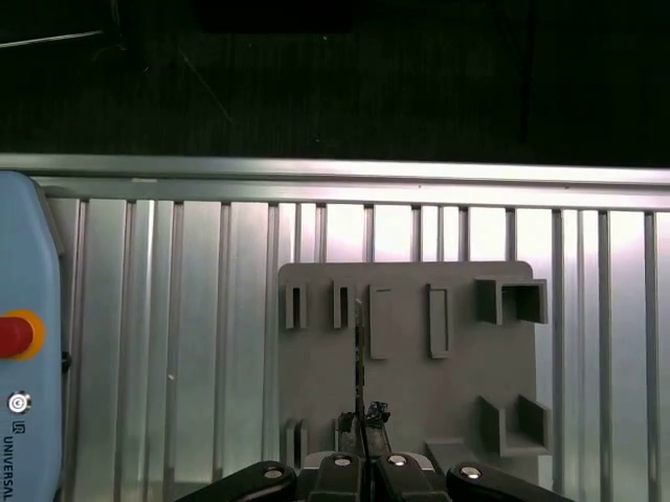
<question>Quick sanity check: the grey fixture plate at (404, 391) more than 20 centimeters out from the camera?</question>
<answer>Yes.</answer>
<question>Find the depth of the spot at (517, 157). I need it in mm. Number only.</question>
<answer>1156</answer>
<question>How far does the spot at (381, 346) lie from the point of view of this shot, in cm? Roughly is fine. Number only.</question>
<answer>32</answer>
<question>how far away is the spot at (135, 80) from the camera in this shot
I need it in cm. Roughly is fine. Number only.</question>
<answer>116</answer>
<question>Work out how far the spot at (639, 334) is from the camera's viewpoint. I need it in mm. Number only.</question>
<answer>342</answer>
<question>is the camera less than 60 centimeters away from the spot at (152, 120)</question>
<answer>No.</answer>
